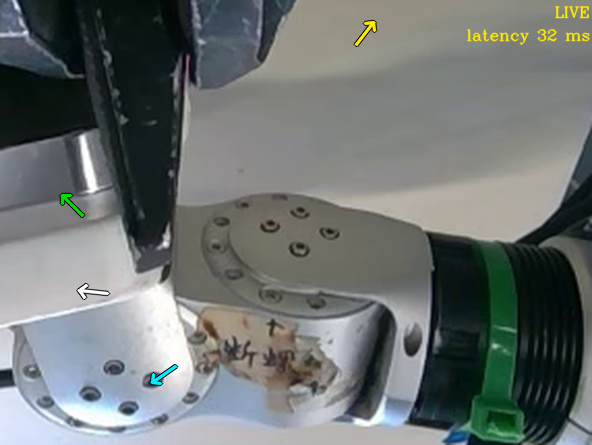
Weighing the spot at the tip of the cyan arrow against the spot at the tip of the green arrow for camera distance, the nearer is the spot at the tip of the green arrow.
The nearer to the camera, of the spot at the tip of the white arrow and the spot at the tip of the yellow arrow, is the spot at the tip of the white arrow.
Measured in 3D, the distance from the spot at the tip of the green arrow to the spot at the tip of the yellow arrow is 16 cm.
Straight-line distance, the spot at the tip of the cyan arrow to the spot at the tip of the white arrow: 10 cm.
